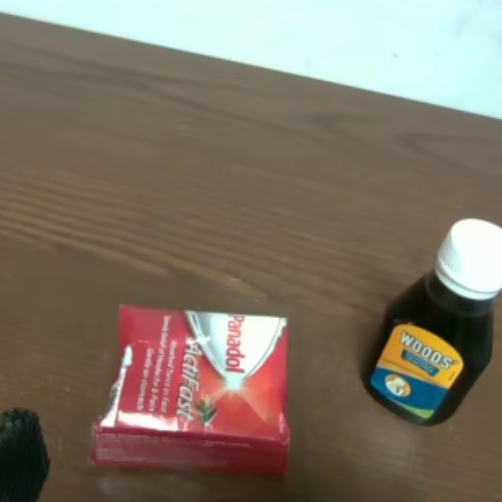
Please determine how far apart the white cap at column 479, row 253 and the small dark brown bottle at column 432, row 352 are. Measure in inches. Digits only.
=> 2
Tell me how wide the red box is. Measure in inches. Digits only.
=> 3
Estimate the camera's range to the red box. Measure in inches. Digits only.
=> 9
